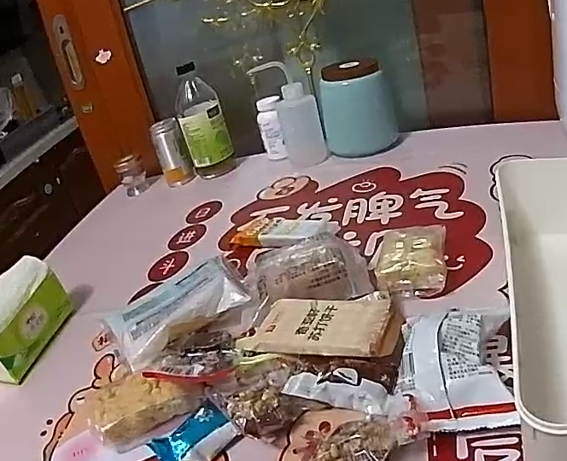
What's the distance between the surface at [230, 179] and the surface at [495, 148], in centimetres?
~41.8 centimetres

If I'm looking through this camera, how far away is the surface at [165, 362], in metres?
It's 0.445 metres away.

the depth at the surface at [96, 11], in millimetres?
Its depth is about 878 millimetres.

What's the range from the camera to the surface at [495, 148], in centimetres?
Roughly 70.6 centimetres from the viewpoint.

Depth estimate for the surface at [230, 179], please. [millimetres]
About 861 millimetres.

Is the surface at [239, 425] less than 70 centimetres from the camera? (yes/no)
Yes.

